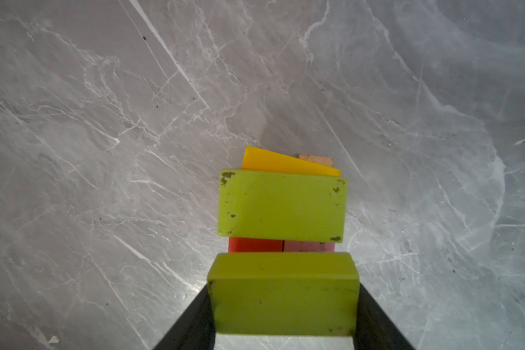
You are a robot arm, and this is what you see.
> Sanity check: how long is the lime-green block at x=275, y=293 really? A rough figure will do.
Probably 6 cm.
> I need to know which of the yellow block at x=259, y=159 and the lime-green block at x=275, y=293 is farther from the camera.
It would be the yellow block.
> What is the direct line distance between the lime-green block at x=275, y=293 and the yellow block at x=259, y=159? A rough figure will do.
I get 7 cm.
